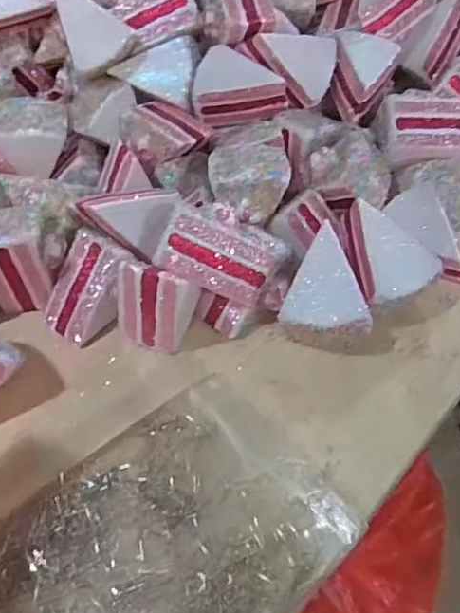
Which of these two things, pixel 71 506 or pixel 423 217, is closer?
pixel 71 506

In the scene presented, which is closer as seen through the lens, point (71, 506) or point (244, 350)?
point (71, 506)

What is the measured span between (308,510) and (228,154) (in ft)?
0.977

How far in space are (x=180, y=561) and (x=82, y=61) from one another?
0.459 metres

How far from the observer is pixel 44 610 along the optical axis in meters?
0.332

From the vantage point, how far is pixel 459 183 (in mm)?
542

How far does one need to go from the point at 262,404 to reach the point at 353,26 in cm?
42.5

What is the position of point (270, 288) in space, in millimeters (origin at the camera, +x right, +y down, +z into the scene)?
(34, -15, 468)

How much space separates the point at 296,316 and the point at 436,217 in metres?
0.146

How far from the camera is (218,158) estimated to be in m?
0.492

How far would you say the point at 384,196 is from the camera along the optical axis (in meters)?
0.508

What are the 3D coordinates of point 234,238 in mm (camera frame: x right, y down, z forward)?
(4, -53, 436)

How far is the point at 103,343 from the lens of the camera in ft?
1.547

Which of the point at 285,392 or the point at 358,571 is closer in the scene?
the point at 285,392

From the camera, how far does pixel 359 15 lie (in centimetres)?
59.2

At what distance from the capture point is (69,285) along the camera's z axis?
482mm

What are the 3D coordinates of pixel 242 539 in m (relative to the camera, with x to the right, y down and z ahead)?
(0.008, 0.149, 0.360)

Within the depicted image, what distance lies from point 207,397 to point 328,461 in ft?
0.335

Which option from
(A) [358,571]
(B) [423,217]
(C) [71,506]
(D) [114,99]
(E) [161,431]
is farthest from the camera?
(A) [358,571]

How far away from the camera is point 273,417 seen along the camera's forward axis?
1.396ft

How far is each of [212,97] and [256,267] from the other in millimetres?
216

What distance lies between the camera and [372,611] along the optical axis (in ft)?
3.368

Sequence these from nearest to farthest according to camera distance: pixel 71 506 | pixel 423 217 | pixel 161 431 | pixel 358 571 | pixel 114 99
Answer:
1. pixel 71 506
2. pixel 161 431
3. pixel 423 217
4. pixel 114 99
5. pixel 358 571
